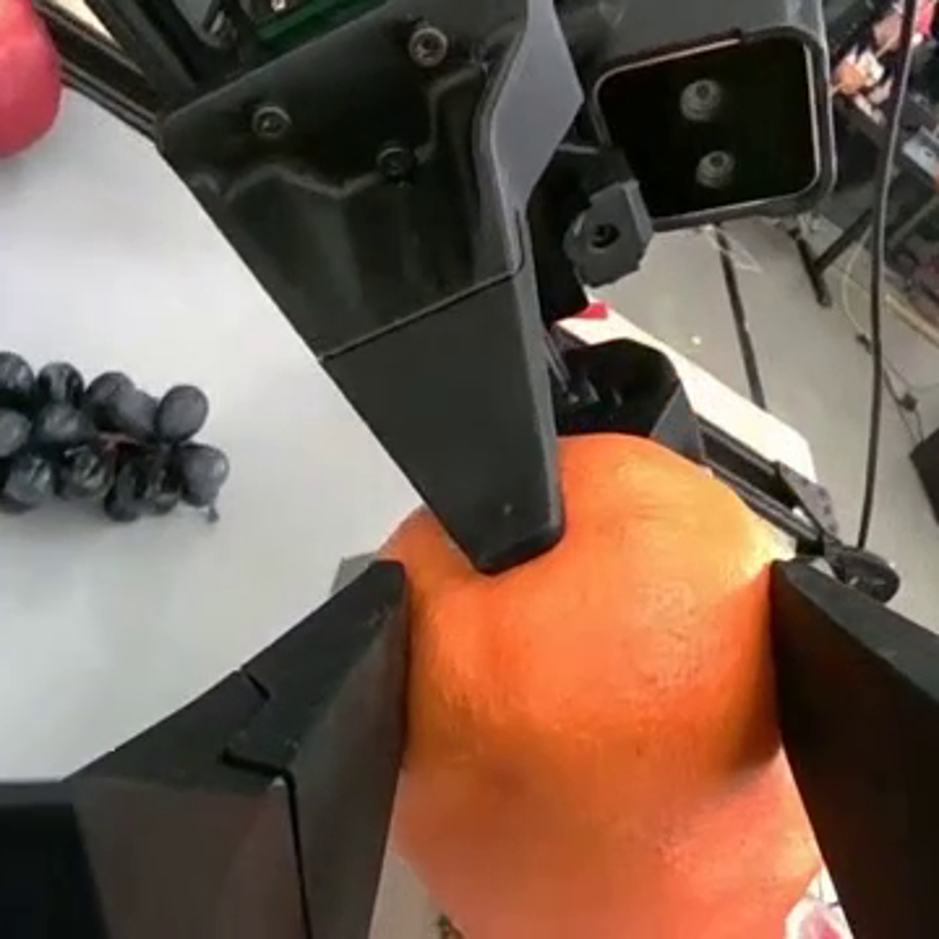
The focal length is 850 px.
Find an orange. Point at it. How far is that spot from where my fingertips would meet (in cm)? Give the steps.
Where the fingertips would meet: pixel (610, 606), depth ≈ 10.9 cm
Orange: pixel (598, 812), depth ≈ 8.9 cm
Forward = object depth - fingertip depth = 8.9 - 10.9 = -2.0 cm
Right of the fingertips ≈ -0.3 cm
Down from the fingertips ≈ 1.9 cm
Distance = √(forward² + right² + down²) = √((-2.0)² + (-0.3)² + 1.9²) = 2.8 cm
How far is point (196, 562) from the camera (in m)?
0.346
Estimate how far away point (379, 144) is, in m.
0.123
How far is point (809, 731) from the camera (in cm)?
9.1
